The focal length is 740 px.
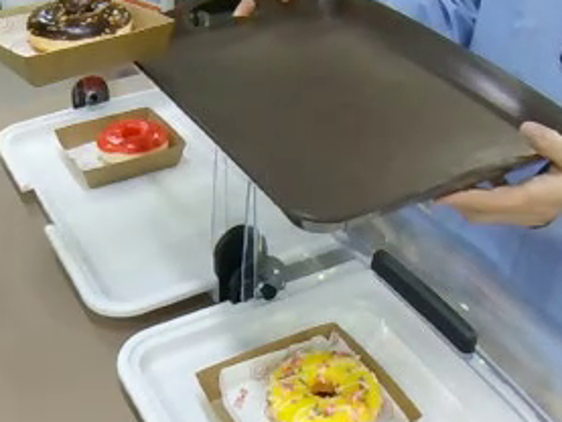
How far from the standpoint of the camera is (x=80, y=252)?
2.531ft

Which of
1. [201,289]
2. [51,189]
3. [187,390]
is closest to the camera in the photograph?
[187,390]

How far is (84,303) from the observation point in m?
0.714

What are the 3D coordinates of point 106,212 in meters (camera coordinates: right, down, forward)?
(-0.202, -0.001, 0.839)

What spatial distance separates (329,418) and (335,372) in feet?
0.158

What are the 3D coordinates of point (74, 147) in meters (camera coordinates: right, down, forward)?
(-0.274, -0.090, 0.959)

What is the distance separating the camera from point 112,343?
0.668 meters

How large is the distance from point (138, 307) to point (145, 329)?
1.44 inches

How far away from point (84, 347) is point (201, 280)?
131 mm

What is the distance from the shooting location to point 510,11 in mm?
718

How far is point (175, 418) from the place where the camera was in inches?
23.10

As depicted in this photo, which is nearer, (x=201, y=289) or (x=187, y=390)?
(x=187, y=390)

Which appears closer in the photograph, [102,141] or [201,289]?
[201,289]

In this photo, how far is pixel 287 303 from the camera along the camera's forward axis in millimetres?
703

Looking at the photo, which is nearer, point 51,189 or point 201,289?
point 201,289

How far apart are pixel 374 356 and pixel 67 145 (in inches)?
20.65

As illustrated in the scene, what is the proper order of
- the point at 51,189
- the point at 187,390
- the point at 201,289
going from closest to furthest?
the point at 187,390, the point at 201,289, the point at 51,189

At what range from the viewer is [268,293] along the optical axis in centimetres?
66.4

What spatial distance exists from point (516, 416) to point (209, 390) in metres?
0.269

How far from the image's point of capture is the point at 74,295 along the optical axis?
28.42 inches

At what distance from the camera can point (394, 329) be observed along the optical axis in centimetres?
68.7

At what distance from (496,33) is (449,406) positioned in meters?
0.382

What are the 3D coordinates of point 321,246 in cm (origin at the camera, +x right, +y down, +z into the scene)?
(4.3, 3.7, 77.4)
